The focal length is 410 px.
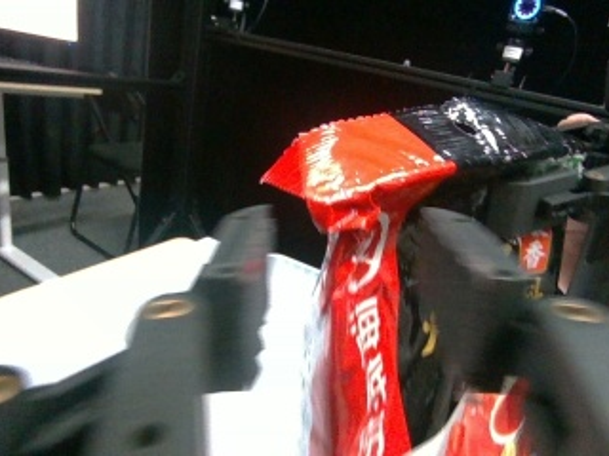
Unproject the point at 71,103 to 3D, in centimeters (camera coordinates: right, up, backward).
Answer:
(-124.4, 66.6, -220.5)

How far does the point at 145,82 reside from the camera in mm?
1375

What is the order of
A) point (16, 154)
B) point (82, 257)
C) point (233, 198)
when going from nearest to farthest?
point (233, 198) → point (82, 257) → point (16, 154)

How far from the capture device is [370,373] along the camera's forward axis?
0.412 ft

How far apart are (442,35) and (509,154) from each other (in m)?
1.24

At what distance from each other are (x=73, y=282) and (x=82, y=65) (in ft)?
5.15

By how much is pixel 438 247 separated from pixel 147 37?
1562mm

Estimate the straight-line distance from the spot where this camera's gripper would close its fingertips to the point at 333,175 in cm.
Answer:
2.9

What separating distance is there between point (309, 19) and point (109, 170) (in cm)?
175.2

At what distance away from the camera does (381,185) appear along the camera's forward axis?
4.95 inches

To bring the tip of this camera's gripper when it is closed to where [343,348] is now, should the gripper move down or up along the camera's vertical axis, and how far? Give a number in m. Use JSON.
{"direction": "down", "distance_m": 0.028}

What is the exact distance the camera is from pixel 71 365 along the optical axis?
40.0 cm

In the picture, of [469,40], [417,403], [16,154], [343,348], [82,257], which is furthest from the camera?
[16,154]

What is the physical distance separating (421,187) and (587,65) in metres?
1.24

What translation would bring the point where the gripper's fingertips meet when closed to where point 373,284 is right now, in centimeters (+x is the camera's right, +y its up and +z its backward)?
(1.0, -0.9, -1.1)

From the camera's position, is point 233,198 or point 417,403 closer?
point 417,403

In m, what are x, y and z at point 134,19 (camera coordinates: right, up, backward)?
(-0.763, 0.935, -1.849)

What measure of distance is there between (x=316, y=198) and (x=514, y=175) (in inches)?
3.39

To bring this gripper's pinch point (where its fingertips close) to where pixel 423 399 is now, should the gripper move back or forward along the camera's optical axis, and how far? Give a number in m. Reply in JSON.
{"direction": "forward", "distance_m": 0.034}

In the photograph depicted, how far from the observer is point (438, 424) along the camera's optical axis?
5.95 inches

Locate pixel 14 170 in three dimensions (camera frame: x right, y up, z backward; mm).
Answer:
(-1478, 296, -2104)

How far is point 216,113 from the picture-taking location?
1.57 meters

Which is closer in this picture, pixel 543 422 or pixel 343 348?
pixel 543 422

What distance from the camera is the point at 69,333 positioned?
43.9cm

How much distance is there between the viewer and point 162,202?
1.69 m

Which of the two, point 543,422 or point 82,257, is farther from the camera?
point 82,257

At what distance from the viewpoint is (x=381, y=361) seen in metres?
0.13
